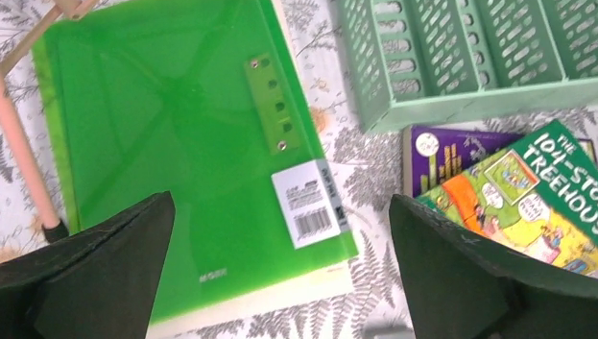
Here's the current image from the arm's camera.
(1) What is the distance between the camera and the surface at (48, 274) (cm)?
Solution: 7.5 cm
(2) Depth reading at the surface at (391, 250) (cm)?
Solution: 41.1 cm
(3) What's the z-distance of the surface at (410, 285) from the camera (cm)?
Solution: 12.8 cm
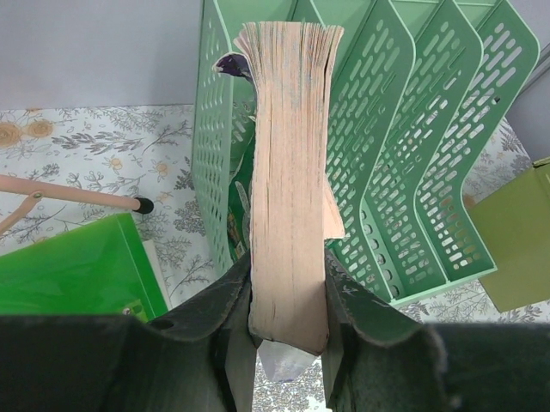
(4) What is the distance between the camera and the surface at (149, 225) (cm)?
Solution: 46.7 cm
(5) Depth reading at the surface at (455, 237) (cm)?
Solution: 49.9 cm
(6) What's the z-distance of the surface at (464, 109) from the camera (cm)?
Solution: 45.1 cm
